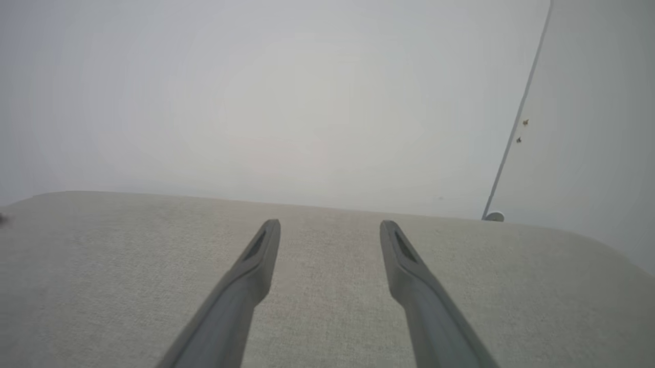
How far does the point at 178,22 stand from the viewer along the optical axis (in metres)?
0.440

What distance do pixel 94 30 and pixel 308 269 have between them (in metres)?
0.598

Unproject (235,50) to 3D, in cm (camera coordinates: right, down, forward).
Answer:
(-16.7, -24.2, 45.4)

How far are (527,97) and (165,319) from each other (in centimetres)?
65.0

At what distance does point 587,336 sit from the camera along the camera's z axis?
21.5 cm

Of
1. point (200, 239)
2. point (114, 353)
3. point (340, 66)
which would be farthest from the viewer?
point (340, 66)

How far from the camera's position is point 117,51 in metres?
0.469

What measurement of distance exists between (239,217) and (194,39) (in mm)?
340

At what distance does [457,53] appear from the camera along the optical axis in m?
0.428

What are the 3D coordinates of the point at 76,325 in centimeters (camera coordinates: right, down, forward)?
(-22.3, 12.6, 21.3)

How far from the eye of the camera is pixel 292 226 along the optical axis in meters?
0.356

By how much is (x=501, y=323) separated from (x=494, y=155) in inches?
14.68

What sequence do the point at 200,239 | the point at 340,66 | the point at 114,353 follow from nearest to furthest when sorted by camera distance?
1. the point at 114,353
2. the point at 200,239
3. the point at 340,66

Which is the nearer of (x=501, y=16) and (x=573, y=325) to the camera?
(x=573, y=325)

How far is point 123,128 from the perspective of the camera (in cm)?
54.1

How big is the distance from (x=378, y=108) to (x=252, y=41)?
0.847ft

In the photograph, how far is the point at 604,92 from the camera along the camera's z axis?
0.459 m

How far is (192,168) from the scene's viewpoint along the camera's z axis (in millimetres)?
569

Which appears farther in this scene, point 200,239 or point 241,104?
point 241,104

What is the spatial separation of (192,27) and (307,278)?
47.3 cm

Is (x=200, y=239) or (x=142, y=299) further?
(x=200, y=239)

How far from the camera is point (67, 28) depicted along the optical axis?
0.454 metres

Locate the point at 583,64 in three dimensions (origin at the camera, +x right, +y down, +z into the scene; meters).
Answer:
(0.471, -0.221, 0.442)
